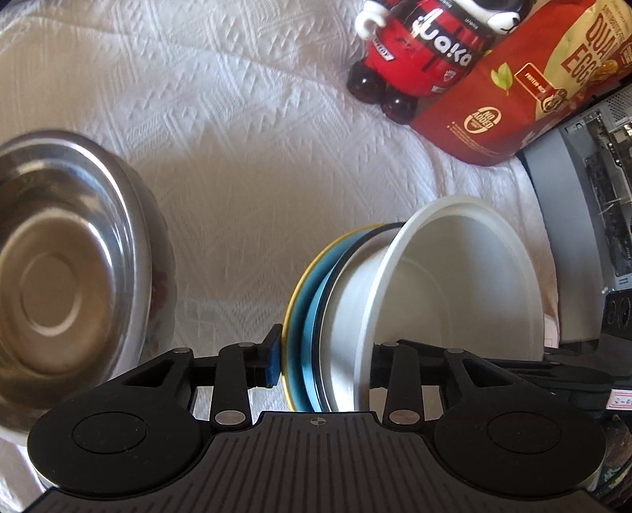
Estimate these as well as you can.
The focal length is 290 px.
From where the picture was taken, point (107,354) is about 138 millimeters away.
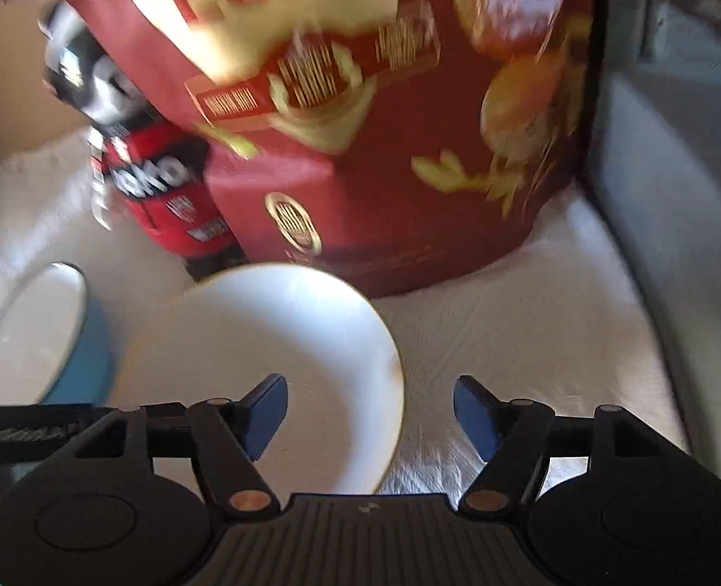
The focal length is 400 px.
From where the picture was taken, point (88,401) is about 227 millimeters away.
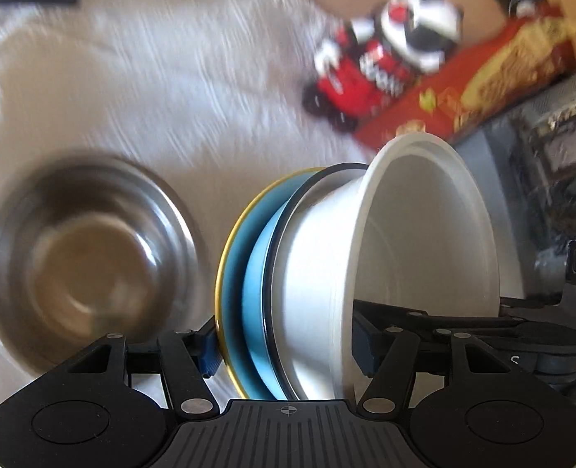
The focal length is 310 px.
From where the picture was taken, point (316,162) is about 384 millimeters away.
